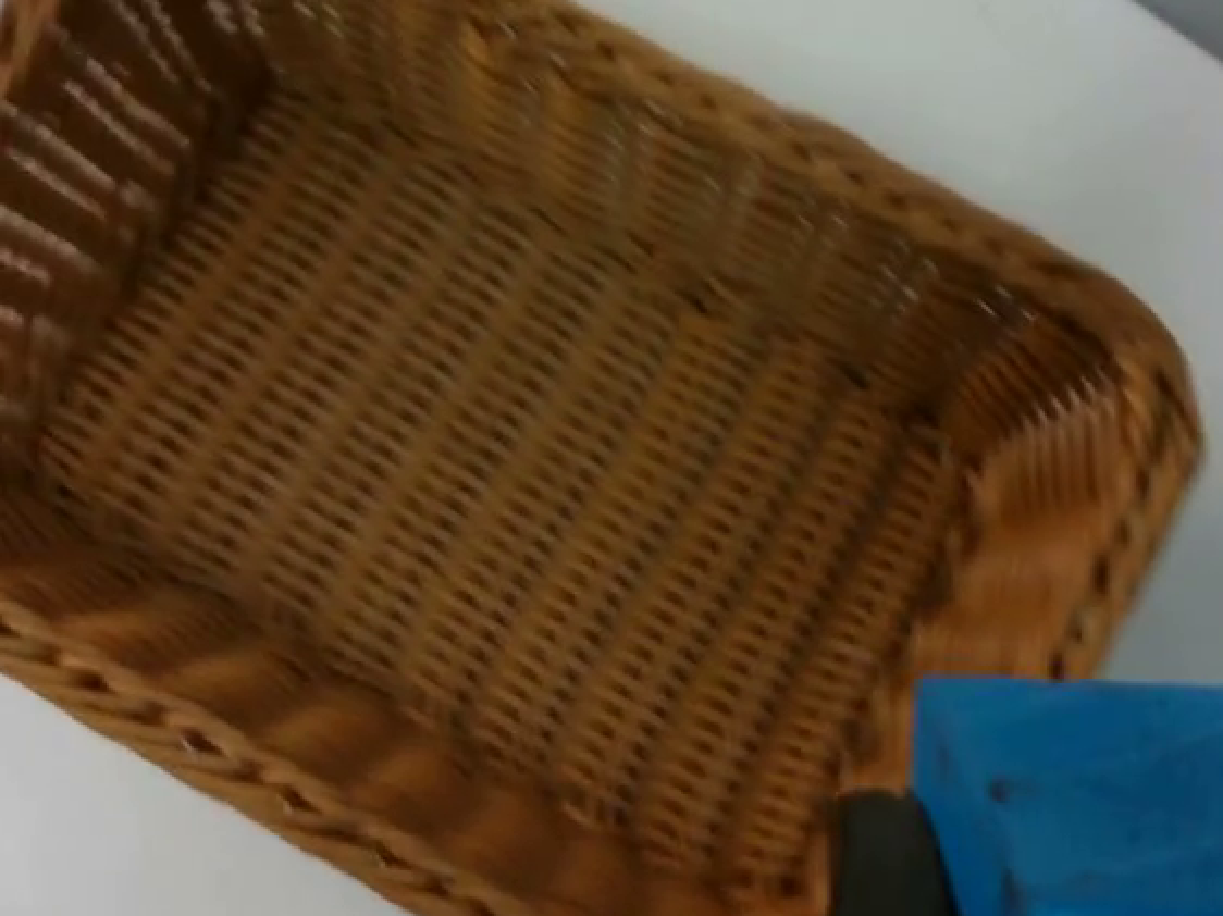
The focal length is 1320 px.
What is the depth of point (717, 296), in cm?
35.6
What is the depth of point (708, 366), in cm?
35.5
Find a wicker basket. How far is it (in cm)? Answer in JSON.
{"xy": [525, 438], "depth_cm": 35.2}
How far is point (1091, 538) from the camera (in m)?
0.293
